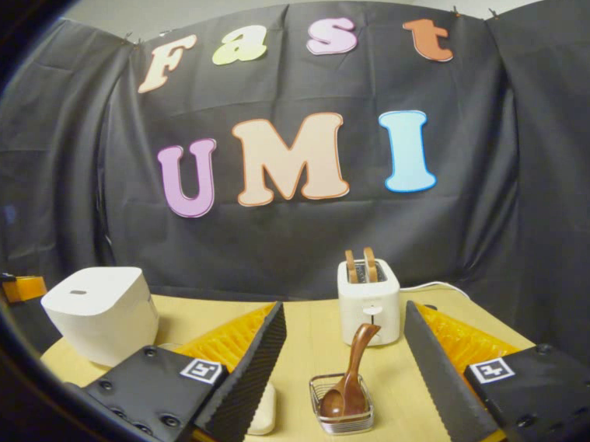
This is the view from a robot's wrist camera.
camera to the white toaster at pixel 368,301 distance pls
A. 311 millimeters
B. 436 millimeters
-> B. 436 millimeters
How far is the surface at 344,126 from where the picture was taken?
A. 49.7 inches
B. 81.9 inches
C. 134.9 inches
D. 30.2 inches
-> D. 30.2 inches
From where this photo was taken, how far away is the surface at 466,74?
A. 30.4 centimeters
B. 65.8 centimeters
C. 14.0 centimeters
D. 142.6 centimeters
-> B. 65.8 centimeters
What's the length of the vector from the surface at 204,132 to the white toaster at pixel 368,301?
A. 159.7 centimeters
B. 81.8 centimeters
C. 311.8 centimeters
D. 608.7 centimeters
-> B. 81.8 centimeters
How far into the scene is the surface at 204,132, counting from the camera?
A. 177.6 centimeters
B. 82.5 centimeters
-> B. 82.5 centimeters
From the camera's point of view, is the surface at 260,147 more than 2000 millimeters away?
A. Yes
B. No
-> B. No
